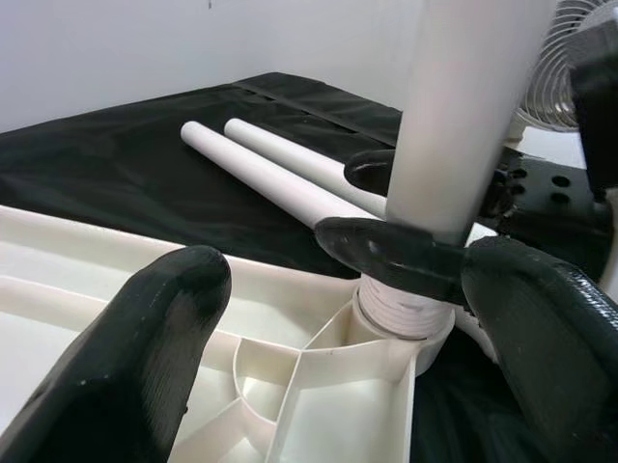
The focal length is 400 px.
When the spot at (573, 192) and the spot at (264, 120) are compared by camera distance, the farther is the spot at (264, 120).
Of the spot at (174, 269) and the spot at (503, 125), the more remote from the camera is the spot at (503, 125).
Between the spot at (107, 182) and the spot at (399, 211), the one more in the foreground is the spot at (399, 211).
The spot at (112, 267) has a depth from the camera of 10 inches.
The distance of the spot at (264, 120) from the spot at (174, 269) is about 20 inches.
